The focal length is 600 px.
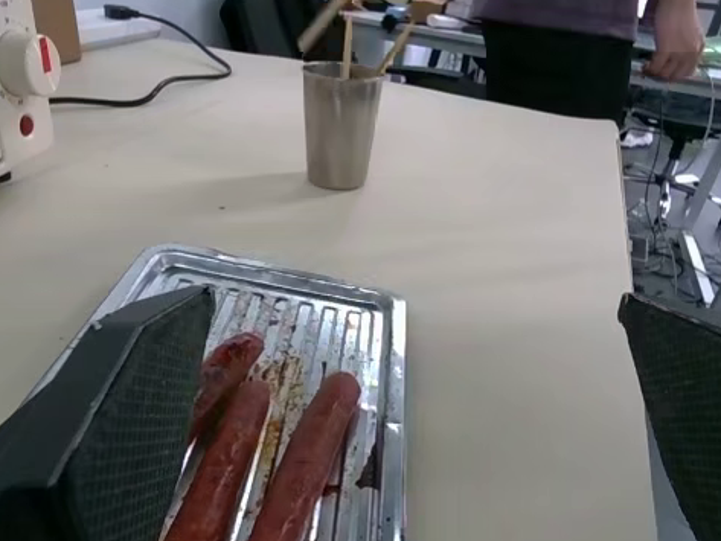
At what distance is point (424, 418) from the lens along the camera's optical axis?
25.2 cm

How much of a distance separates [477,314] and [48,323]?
8.49 inches

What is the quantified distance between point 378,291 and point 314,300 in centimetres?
3.5

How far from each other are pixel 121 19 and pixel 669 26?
0.843 metres

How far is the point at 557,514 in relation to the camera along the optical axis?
219 millimetres

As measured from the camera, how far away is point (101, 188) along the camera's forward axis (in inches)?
16.50

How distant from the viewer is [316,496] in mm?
207

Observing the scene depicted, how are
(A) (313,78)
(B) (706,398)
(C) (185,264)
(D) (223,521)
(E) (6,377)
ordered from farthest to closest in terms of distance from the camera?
(A) (313,78) → (C) (185,264) → (E) (6,377) → (D) (223,521) → (B) (706,398)

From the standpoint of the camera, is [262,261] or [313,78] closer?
[262,261]

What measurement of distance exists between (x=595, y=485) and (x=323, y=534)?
0.363 feet

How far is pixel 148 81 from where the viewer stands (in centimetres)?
66.9

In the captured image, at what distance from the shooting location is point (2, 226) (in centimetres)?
36.0

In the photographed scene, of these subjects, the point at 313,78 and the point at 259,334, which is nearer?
the point at 259,334

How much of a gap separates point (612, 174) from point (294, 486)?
19.20 inches

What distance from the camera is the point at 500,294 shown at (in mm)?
348

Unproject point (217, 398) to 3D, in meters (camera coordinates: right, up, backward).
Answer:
(-0.057, -0.051, -0.238)

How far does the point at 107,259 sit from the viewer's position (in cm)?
33.5

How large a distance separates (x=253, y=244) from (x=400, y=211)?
0.400ft

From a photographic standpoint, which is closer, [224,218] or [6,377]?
[6,377]

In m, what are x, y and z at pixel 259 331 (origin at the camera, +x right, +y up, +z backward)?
(-0.049, -0.029, -0.287)

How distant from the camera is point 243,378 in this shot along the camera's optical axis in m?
0.254

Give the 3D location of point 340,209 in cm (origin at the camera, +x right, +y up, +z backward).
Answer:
(-1.5, 4.4, -43.4)

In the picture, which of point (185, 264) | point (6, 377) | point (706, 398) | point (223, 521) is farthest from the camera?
point (185, 264)
